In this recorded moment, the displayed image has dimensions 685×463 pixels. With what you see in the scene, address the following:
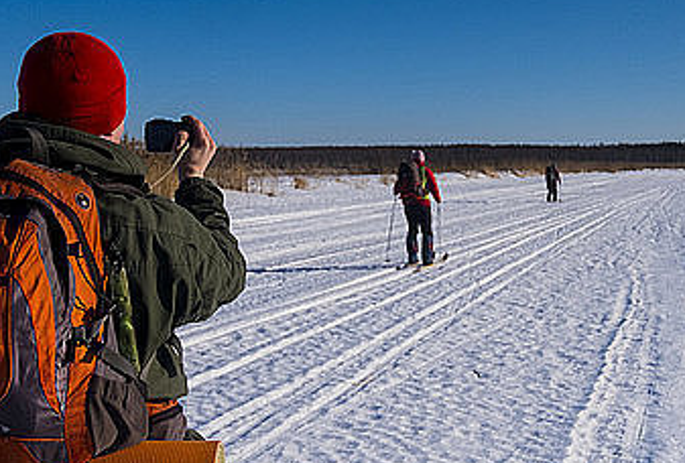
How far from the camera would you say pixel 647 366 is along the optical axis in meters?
6.67

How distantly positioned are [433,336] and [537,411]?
88.3 inches

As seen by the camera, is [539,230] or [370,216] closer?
[539,230]

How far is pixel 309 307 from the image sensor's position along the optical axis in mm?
8855

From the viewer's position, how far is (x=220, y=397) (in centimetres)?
557

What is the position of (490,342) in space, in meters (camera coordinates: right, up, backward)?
(1.23, -0.92, -7.50)

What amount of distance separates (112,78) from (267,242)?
13.3 meters

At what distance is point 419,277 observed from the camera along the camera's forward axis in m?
11.5

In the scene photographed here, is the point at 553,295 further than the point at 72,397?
Yes

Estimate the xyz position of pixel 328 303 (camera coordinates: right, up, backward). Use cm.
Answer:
(-15, -74, -917)

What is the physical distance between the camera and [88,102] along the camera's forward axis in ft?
5.96

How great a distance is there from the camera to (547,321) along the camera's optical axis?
8.45m

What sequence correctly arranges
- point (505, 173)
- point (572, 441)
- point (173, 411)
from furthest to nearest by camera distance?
point (505, 173) > point (572, 441) > point (173, 411)

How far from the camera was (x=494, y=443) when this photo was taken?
4913mm

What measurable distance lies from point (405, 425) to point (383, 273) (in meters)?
6.55

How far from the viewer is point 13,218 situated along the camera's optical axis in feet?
5.17

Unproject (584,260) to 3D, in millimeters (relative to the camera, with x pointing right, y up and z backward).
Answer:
(3531, -429, -13233)

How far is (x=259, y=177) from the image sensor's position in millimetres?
30321

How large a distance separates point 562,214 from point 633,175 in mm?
52822

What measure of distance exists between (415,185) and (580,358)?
6.05 m

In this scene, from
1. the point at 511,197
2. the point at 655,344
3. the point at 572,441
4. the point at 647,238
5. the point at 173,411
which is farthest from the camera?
the point at 511,197

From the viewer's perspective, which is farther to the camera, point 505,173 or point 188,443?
point 505,173

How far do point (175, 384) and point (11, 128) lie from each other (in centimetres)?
66
